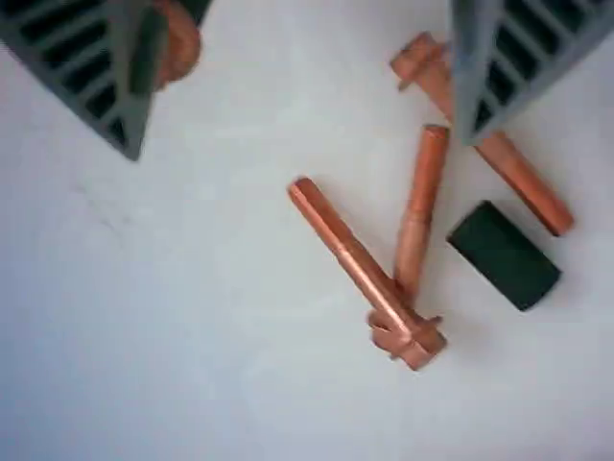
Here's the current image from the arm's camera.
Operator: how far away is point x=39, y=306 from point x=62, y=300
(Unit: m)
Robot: Approximately 0.011 m.
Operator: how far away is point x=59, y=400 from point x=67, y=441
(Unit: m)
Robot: Approximately 0.020 m.
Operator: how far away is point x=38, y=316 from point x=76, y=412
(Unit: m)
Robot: Approximately 0.053 m.
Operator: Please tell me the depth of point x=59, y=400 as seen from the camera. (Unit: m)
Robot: Roughly 0.220 m.
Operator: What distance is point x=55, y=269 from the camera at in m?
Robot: Its depth is about 0.232 m.
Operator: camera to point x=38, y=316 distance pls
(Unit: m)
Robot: Depth: 0.228 m.
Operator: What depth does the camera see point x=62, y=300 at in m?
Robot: It's about 0.231 m away.
